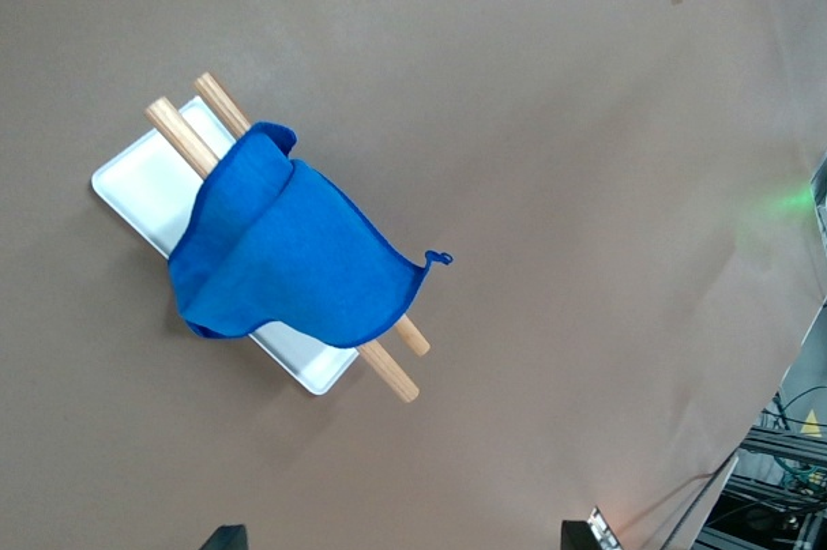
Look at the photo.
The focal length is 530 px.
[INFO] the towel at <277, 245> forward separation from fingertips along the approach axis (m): 0.149
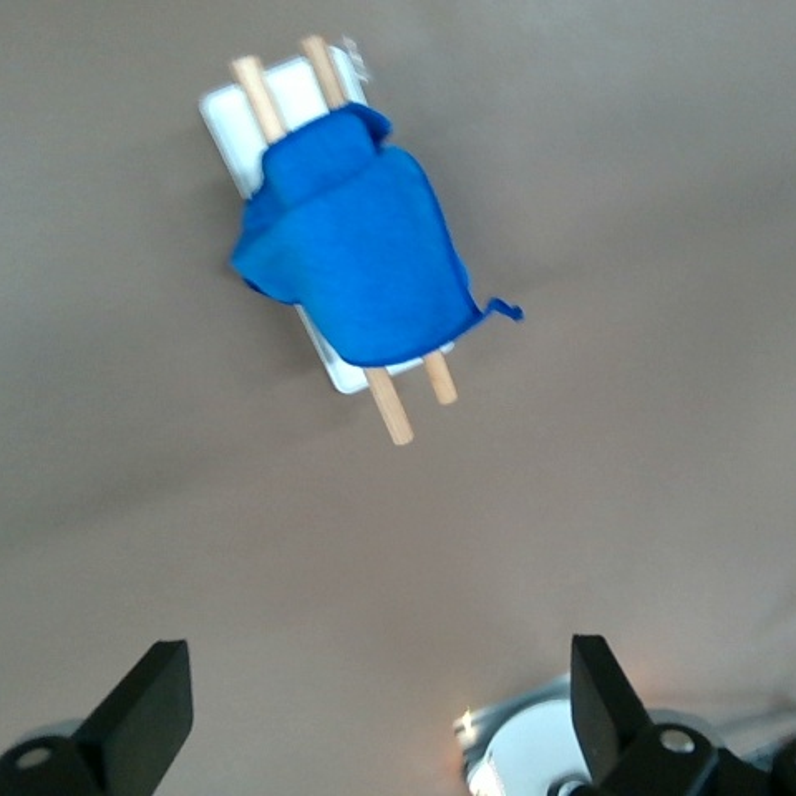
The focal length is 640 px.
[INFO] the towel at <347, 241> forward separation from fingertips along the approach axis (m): 0.207
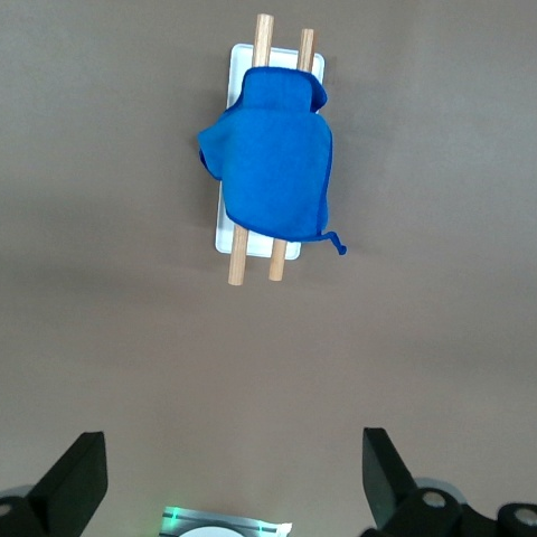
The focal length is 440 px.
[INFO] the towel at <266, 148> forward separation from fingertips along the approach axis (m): 0.229
